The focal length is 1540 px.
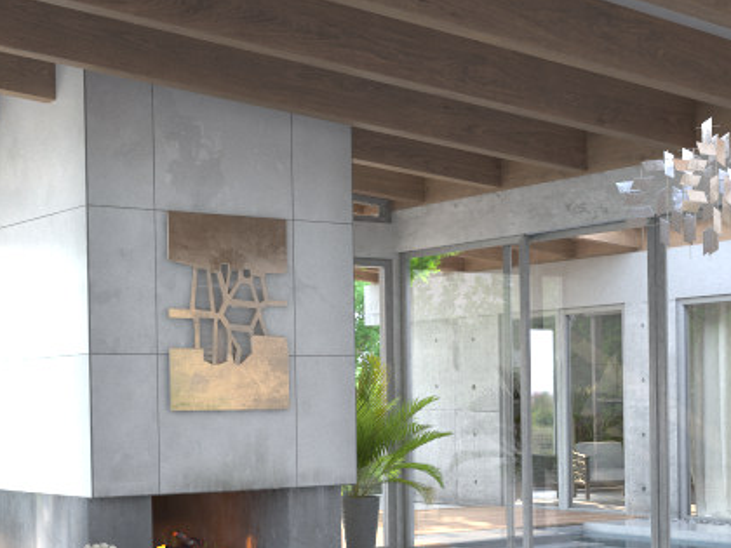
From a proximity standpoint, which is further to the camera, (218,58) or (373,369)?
(373,369)

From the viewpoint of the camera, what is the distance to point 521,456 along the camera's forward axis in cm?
1264

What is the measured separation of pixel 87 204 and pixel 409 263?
14.2 feet

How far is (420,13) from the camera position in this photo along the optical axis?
8.29 m

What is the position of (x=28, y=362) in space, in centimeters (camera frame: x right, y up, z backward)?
(-236, -64, -1117)

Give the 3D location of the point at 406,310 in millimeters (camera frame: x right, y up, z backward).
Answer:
(375, -335, -14124)

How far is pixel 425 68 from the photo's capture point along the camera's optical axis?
31.9ft

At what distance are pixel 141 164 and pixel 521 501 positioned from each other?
4283 millimetres

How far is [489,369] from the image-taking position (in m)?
13.0

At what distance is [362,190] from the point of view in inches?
530

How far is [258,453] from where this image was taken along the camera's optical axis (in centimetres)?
1091

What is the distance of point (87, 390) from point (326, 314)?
6.19ft

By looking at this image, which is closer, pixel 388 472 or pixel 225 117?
pixel 225 117

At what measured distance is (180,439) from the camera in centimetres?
1059

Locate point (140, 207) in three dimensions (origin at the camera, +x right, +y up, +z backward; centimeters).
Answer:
(-149, 43, -1058)

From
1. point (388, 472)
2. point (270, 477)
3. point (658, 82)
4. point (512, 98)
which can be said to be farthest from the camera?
point (388, 472)

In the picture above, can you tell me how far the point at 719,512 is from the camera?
10842 millimetres

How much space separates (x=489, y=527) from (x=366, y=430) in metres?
1.43

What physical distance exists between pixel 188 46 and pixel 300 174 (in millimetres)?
1467

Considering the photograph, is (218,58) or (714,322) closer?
(218,58)

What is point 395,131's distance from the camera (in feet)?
36.3

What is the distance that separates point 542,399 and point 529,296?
2.84 ft

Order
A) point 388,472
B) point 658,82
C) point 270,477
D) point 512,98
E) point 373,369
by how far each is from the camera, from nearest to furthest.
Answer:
point 658,82 → point 512,98 → point 270,477 → point 373,369 → point 388,472
